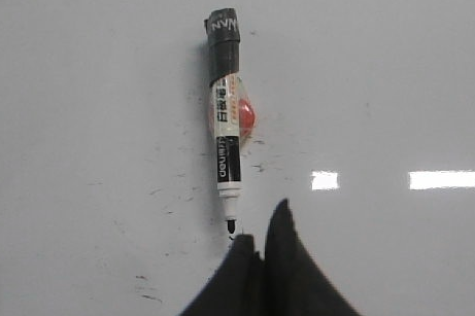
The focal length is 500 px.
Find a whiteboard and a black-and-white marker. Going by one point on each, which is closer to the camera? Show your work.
Whiteboard: at (453, 54), depth ≈ 33.9 cm
Black-and-white marker: at (225, 127), depth ≈ 30.7 cm
Comparison: 30.7 < 33.9
Answer: black-and-white marker
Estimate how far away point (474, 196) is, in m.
0.33
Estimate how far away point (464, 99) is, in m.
0.34
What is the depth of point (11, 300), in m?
0.32
